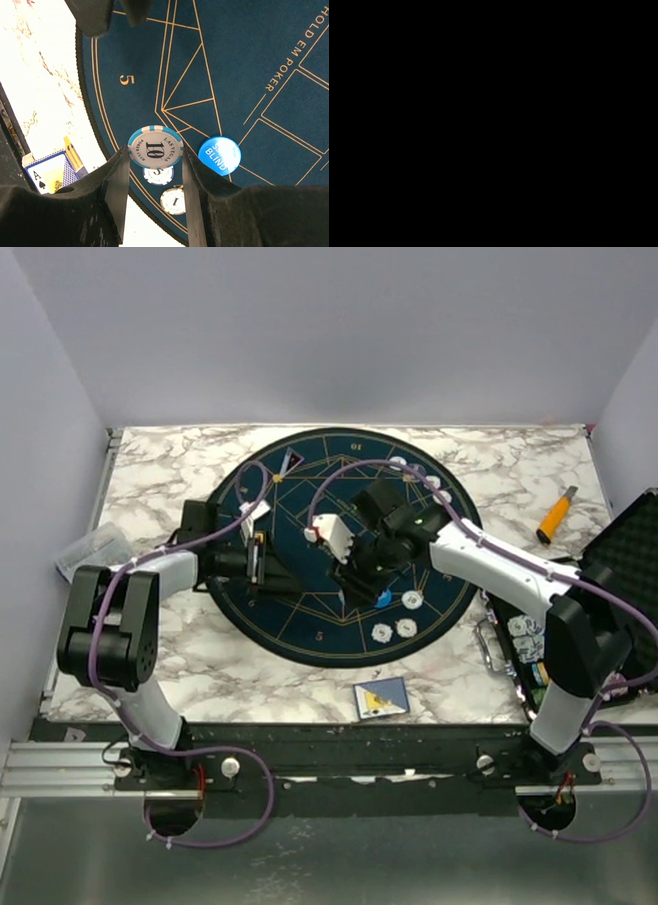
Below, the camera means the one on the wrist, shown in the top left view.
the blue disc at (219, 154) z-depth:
23.8 centimeters
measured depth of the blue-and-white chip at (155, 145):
13.9 centimeters
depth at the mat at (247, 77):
21.8 centimeters
